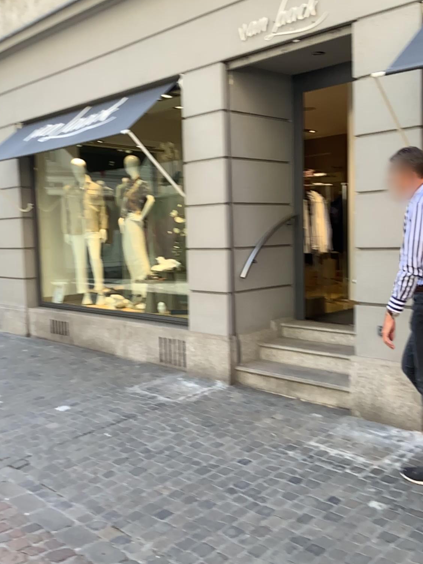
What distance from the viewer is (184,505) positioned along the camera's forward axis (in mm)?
3254

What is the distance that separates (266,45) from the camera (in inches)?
194

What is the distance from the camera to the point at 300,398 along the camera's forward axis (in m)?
4.94

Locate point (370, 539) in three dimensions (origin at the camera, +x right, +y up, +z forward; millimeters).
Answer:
(756, -1220, 2855)

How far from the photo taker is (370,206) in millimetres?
4328

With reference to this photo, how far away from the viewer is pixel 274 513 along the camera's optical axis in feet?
10.2

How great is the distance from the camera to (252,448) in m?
3.97

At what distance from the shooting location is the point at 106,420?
4591 millimetres

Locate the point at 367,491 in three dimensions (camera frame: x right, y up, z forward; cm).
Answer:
(86, -116, 332)

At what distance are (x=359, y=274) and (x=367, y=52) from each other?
1579 millimetres

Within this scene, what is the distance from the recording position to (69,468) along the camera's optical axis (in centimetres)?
377

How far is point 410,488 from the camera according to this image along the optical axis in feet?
10.9

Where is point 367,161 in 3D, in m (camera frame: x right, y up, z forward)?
(1.12, 0.86, 4.31)
